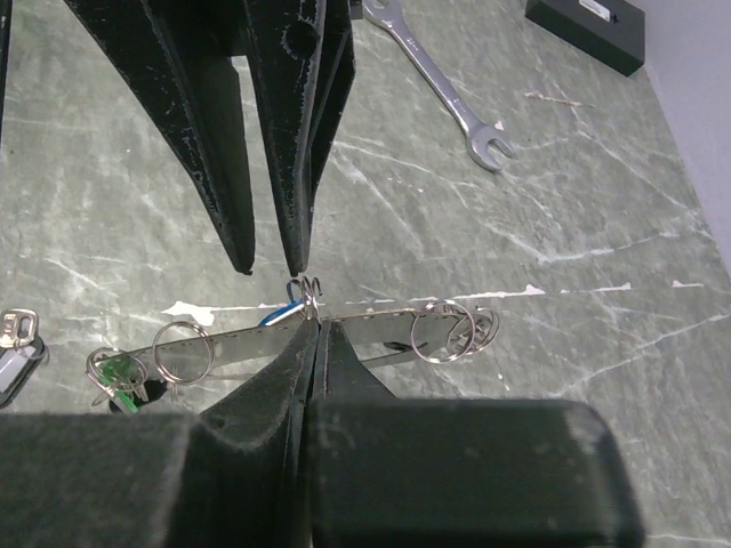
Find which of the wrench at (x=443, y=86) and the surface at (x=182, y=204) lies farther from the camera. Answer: the wrench at (x=443, y=86)
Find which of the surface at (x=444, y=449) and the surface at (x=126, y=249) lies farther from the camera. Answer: the surface at (x=126, y=249)
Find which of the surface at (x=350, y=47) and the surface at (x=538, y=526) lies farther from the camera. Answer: the surface at (x=350, y=47)
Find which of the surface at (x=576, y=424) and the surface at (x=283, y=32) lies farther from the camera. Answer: the surface at (x=283, y=32)
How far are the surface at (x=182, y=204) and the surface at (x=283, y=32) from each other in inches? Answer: 10.6 inches
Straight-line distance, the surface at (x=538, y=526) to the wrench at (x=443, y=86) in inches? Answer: 20.4 inches
